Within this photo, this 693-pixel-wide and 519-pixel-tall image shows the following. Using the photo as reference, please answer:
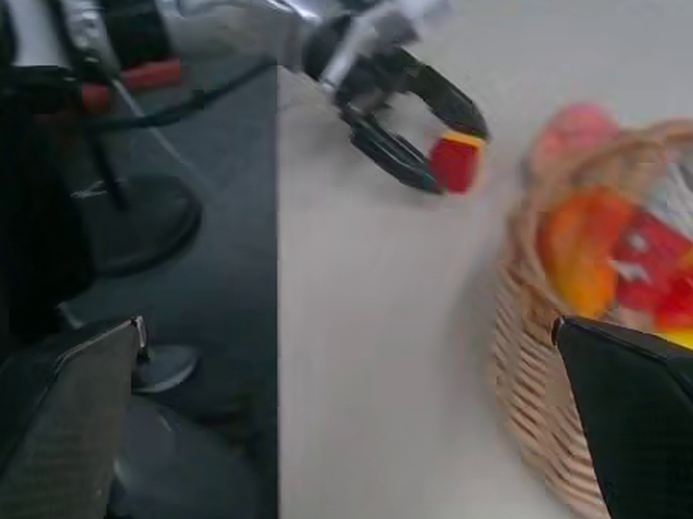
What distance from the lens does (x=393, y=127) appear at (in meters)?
0.504

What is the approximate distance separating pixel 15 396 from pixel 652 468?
0.078 meters

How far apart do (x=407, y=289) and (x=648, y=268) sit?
20.0 centimetres

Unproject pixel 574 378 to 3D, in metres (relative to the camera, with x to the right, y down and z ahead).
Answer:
(0.038, 0.020, 0.100)

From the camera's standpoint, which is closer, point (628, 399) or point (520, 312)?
point (628, 399)

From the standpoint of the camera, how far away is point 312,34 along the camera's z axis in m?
0.424

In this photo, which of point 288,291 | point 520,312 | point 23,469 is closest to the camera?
point 23,469

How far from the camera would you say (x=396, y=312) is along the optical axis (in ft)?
1.195

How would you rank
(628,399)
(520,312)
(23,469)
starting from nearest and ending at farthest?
(23,469) → (628,399) → (520,312)

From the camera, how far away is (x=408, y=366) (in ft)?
1.101

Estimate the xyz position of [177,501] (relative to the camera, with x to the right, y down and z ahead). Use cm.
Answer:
(-13.2, 18.9, 45.4)

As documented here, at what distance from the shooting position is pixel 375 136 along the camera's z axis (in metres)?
0.426

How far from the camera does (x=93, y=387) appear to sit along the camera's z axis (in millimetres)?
81

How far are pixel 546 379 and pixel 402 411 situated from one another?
89 mm

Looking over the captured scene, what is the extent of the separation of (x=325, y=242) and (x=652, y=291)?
0.249m

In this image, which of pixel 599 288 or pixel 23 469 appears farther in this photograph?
pixel 599 288

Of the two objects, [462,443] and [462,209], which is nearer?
[462,443]

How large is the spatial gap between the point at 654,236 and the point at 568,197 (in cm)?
12.8

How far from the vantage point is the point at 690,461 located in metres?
0.069

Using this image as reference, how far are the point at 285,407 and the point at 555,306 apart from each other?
0.517ft

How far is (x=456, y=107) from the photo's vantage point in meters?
0.444

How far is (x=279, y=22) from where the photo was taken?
419 millimetres

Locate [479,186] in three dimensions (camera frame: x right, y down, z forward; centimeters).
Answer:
(9.5, -5.3, 44.0)
